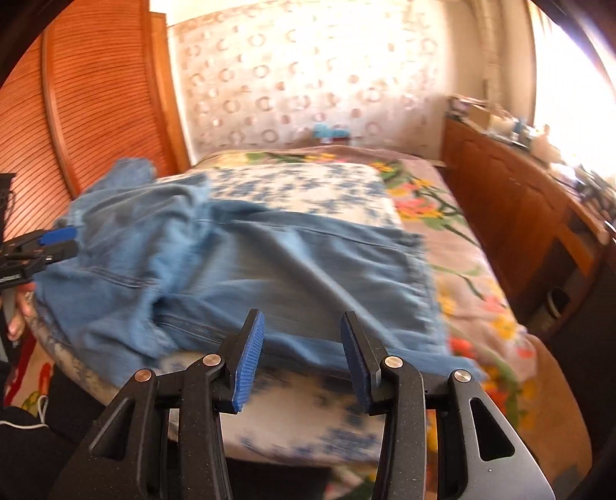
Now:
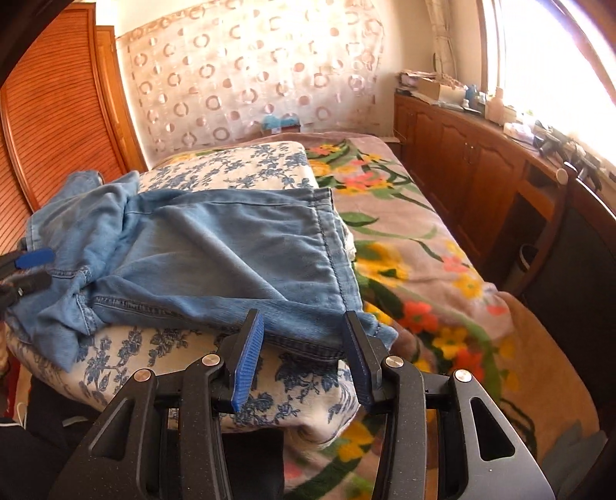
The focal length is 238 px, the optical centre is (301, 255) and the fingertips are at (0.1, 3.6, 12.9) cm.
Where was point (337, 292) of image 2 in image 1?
[433, 344]
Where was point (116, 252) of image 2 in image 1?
[186, 264]
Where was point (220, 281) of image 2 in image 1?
[326, 321]
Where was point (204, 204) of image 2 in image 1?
[295, 229]
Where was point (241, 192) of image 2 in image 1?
[333, 222]
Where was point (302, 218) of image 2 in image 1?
[399, 264]
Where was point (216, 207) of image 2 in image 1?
[309, 235]
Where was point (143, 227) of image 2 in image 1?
[220, 241]
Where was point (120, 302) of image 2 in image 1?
[206, 330]
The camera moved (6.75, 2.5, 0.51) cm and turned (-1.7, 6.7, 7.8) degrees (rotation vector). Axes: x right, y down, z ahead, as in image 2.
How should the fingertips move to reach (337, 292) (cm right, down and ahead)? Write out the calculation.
Match in image 1: (433, 344)
Lens distortion: too large to triangulate
Depth by eye ≈ 15.8 cm
Right of the camera = (x - centre x) × depth / focal length = (337 - 301) × 15.8 / 238 = 2.4 cm
Down from the camera = (y - centre y) × depth / focal length = (292 - 255) × 15.8 / 238 = 2.5 cm
From the fingertips = (right, down, depth) - fingertips = (2.4, 2.5, 15.8) - (0.1, 3.6, 12.9) = (2.3, -1.1, 2.9) cm
Between the fingers? no
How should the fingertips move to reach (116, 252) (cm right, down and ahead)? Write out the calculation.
Match in image 1: (186, 264)
Lens distortion: too large to triangulate
Depth by eye ≈ 21.7 cm
Right of the camera ≈ -21.9 cm
Down from the camera ≈ -0.3 cm
From the fingertips = (right, down, depth) - fingertips = (-21.9, -0.3, 21.7) - (0.1, 3.6, 12.9) = (-22.0, -3.9, 8.8) cm
Between the fingers? no
